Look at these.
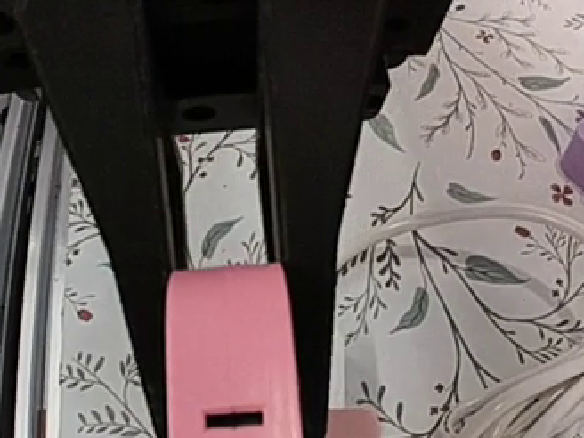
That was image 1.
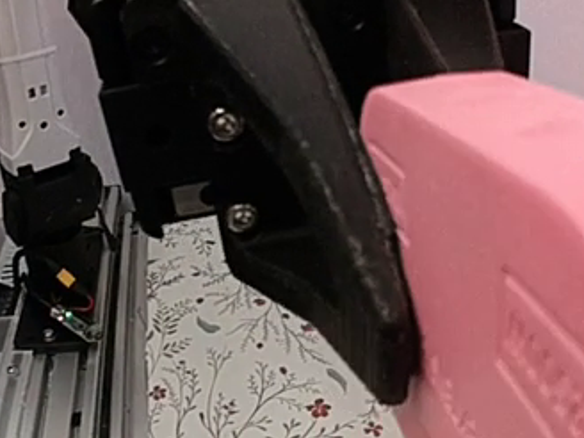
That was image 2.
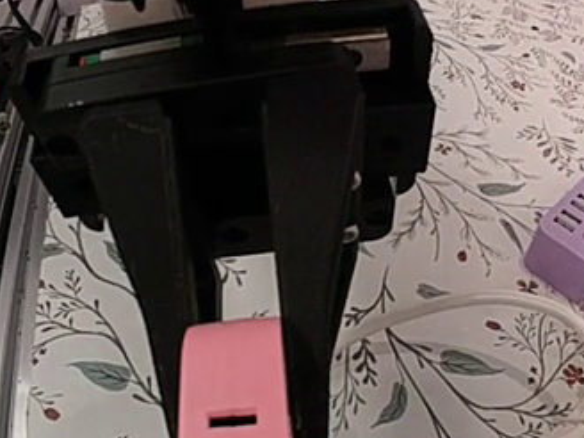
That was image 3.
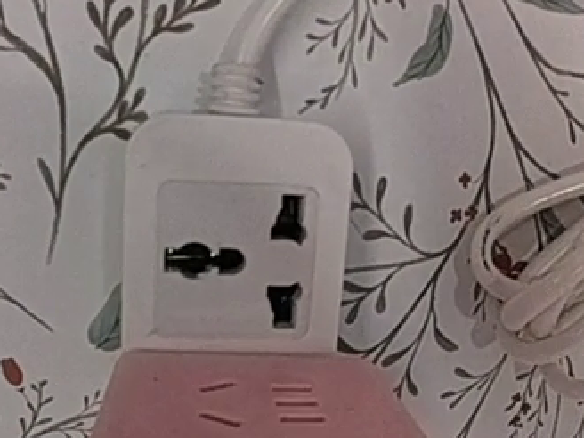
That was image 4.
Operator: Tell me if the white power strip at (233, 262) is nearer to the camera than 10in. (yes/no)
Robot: yes
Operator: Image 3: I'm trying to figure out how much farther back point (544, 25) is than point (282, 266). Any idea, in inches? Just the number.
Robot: 18.3
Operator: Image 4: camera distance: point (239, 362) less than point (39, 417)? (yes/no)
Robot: yes
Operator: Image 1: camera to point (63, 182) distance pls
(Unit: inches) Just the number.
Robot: 13.2
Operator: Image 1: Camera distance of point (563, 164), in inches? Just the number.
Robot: 12.2
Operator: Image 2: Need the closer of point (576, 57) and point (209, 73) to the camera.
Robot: point (209, 73)
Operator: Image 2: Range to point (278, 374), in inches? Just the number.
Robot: 19.2
